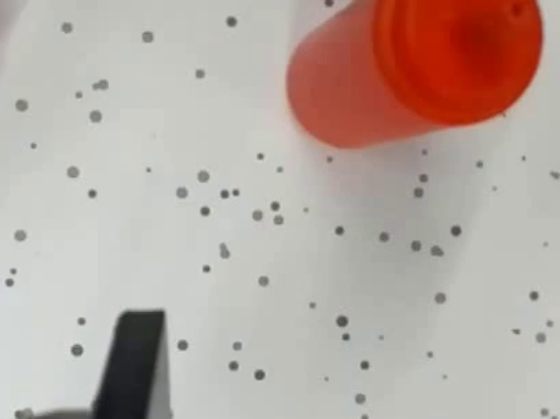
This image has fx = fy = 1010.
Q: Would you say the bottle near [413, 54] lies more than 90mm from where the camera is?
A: yes
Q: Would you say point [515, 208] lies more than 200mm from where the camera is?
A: yes
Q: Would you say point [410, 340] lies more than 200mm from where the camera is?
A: yes
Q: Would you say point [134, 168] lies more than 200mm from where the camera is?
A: yes
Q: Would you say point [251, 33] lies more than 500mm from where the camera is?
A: no
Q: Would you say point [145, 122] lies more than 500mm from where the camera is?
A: no
